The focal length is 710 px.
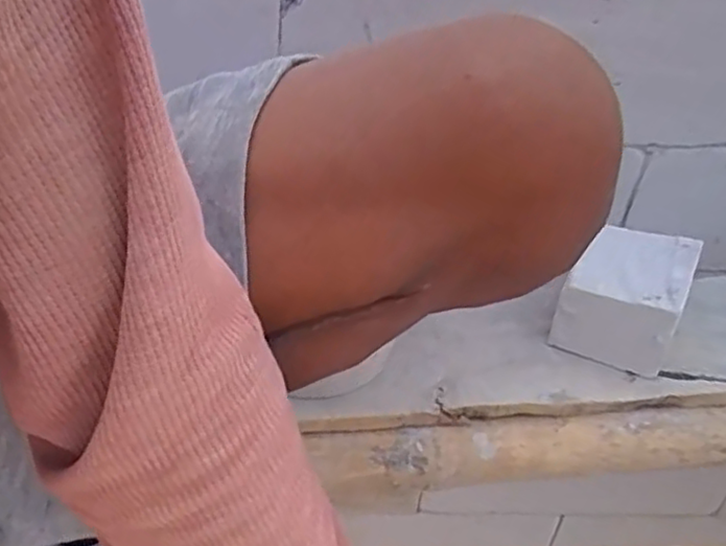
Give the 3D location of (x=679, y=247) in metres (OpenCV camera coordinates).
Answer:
(0.299, -0.024, 0.711)

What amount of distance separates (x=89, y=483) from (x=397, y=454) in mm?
427

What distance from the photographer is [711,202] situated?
3.253ft

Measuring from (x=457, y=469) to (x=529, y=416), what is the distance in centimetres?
8.0

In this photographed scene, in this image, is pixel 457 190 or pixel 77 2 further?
pixel 457 190

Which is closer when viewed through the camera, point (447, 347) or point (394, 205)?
point (394, 205)

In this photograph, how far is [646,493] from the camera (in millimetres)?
1273

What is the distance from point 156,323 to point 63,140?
0.06 metres

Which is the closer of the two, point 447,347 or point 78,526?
point 78,526

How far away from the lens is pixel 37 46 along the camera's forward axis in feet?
0.56

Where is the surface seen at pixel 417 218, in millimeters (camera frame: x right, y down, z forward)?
(19, -20, 257)

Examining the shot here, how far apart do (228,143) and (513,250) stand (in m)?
0.12

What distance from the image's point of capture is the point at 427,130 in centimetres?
25.2

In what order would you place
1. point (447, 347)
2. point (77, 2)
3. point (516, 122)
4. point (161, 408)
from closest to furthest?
point (77, 2) → point (161, 408) → point (516, 122) → point (447, 347)

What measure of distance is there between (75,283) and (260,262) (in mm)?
100

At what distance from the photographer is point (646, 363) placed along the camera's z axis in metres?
0.67

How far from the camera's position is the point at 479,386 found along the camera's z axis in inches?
25.81

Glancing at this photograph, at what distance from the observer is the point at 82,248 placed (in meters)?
0.20

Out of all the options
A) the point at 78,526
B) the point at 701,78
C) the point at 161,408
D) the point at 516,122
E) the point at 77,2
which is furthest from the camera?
the point at 701,78

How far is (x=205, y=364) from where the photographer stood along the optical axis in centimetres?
22.9

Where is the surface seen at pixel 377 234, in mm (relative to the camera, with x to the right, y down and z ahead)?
(5, -14, 263)

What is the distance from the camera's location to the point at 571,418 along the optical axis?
65.8 centimetres

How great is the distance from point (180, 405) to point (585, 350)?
1.769 feet
